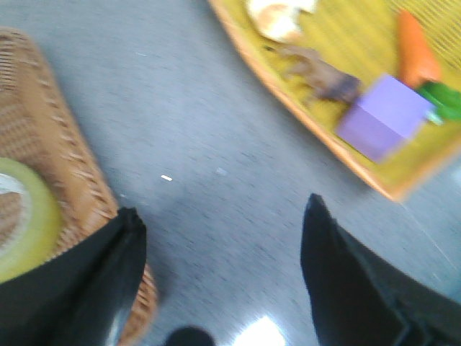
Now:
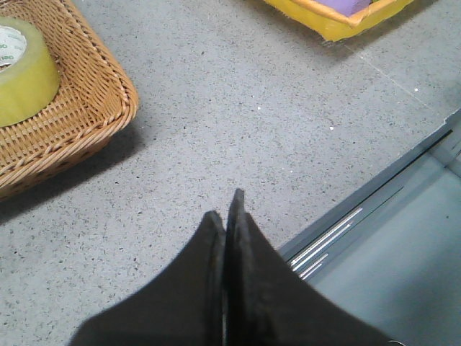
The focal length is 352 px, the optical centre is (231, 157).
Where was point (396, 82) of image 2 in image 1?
[421, 227]
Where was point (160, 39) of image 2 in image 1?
[174, 147]
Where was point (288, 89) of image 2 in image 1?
hidden
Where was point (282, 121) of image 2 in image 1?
hidden
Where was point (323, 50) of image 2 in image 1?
[349, 175]
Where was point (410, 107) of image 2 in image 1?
[432, 262]
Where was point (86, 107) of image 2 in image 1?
hidden
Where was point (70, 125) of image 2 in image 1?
hidden
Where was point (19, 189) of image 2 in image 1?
out of view
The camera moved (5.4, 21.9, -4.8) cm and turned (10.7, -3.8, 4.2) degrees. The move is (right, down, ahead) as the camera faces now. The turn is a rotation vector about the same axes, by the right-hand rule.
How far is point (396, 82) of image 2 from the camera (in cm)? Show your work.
Same point in image 1: (421, 227)
Lens distortion: small
Without the rotation = (421, 227) rotated by (-10.7, 3.8, -4.2) degrees = (472, 286)
Parallax in y = 286 − 82 = 204 px
Pixels from centre = 286 − 157 = 129 px
Depth = (focal length × move down − pixels from centre × move ahead) / parallax = (352 × 21.9 − 129 × (-4.8)) / 204 = (7708.8 − (-619.2)) / 204 = 8328 / 204 = 40.8 cm
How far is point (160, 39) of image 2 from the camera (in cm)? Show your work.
Same point in image 1: (174, 147)
Lens distortion: small
Without the rotation = (174, 147) rotated by (-10.7, 3.8, -4.2) degrees = (199, 216)
Parallax in y = 216 − 39 = 177 px
Pixels from centre = 216 − 157 = 59 px
Depth = (focal length × move down − pixels from centre × move ahead) / parallax = (352 × 21.9 − 59 × (-4.8)) / 177 = (7708.8 − (-283.2)) / 177 = 7992 / 177 = 45.2 cm
